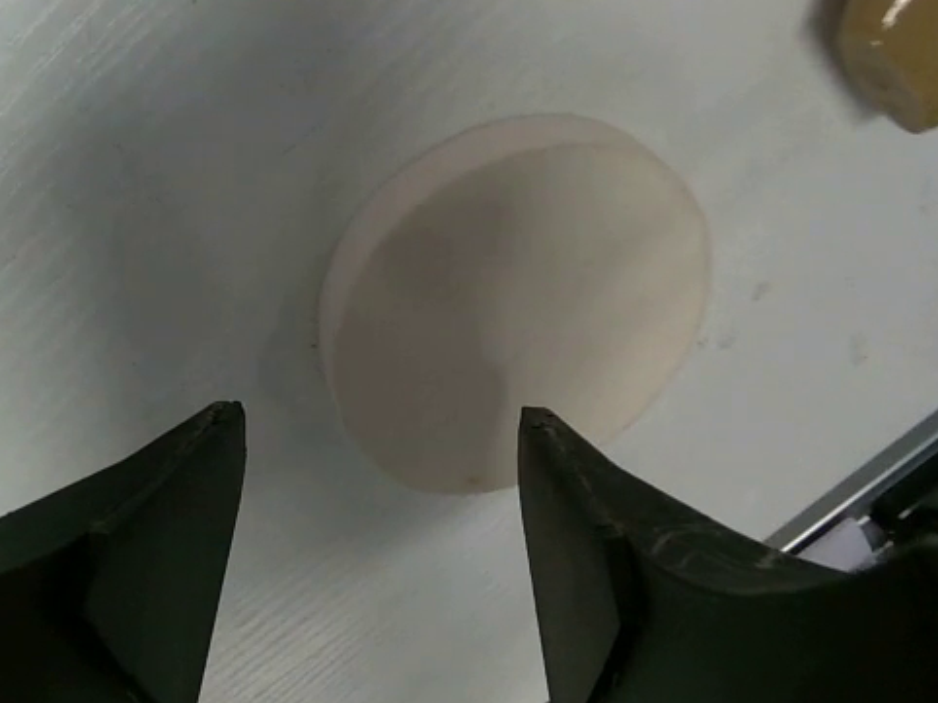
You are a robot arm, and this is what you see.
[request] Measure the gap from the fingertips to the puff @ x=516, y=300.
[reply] 4.4 centimetres.
